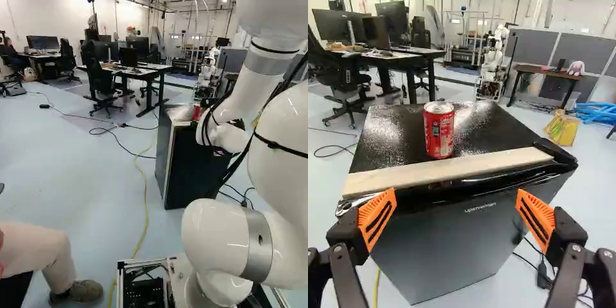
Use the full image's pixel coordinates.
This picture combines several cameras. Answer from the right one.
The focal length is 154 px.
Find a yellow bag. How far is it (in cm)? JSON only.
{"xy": [563, 127], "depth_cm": 186.8}
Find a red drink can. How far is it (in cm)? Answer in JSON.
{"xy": [438, 131], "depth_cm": 29.5}
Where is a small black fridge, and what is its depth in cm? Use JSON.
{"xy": [450, 247], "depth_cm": 40.6}
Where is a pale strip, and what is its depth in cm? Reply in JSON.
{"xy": [450, 172], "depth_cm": 30.1}
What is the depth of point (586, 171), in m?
1.598
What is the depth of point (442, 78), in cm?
407.5
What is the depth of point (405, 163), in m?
0.318
